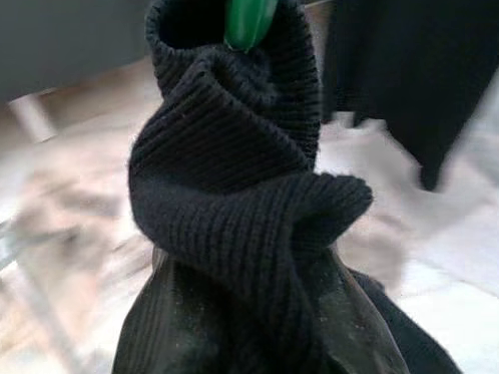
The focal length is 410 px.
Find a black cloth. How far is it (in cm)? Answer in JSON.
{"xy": [235, 330], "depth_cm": 5.9}
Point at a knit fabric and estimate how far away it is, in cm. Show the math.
Location: (238, 168)
Edges: (154, 242), (352, 177)
Span in pixels = sqrt((352 - 154)**2 + (242 - 177)**2) = 208 px
True span ~ 3.4 cm
Distance = focal length * true span / span in pixels = 410 * 3.4 / 208 = 6.7 cm
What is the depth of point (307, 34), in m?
0.075
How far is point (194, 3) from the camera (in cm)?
7.3
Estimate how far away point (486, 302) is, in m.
0.776
